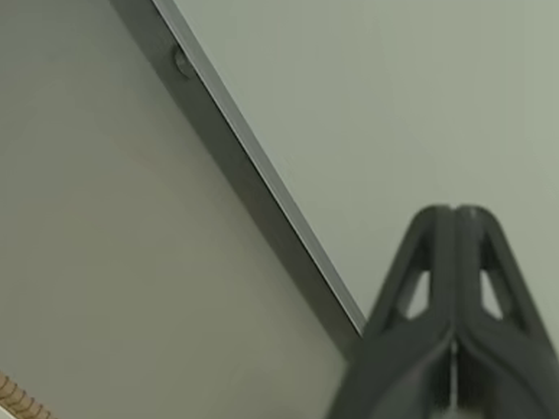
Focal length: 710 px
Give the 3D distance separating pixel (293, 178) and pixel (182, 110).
~14.3 cm
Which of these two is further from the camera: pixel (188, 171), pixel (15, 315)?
pixel (188, 171)
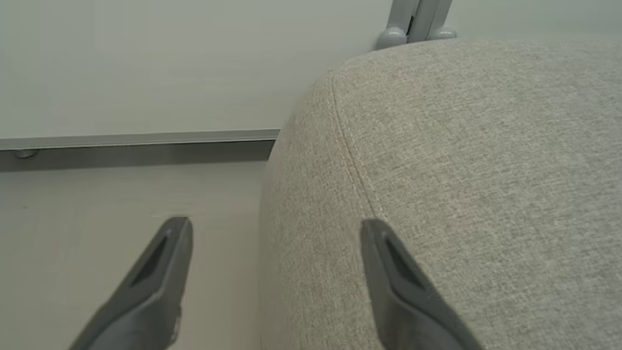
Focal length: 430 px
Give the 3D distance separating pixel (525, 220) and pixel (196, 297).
~42.7 cm
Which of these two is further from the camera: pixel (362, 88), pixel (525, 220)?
pixel (362, 88)
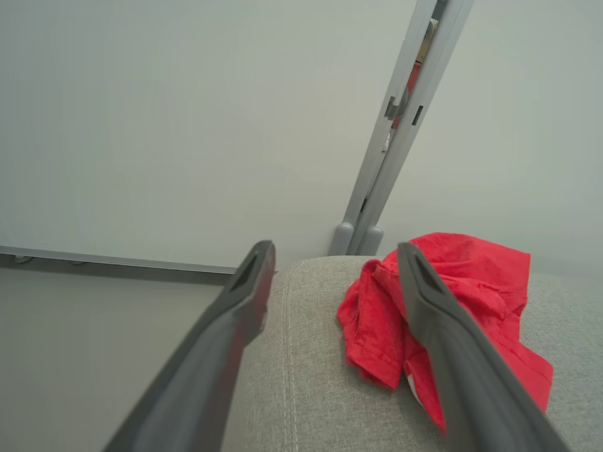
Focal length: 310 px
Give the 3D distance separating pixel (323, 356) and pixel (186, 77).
~45.0 cm
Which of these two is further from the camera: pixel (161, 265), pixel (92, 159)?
pixel (161, 265)
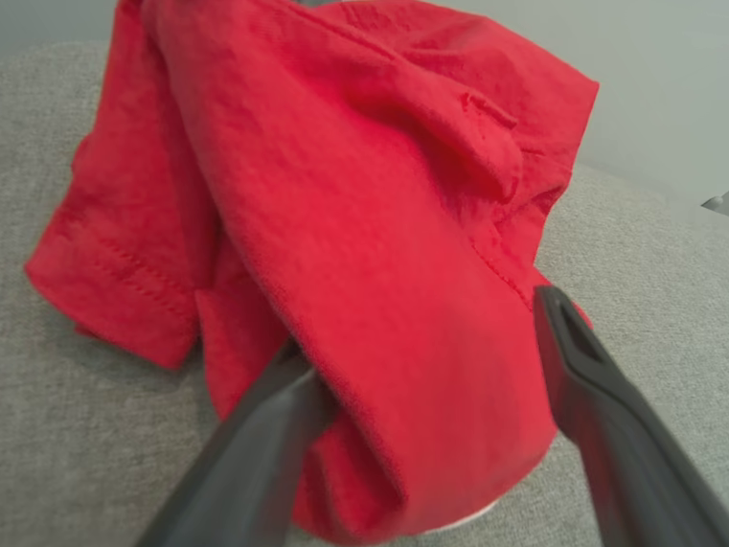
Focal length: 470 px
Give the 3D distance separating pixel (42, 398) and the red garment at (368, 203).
~9.9 cm
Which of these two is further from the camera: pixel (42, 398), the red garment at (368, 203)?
pixel (42, 398)
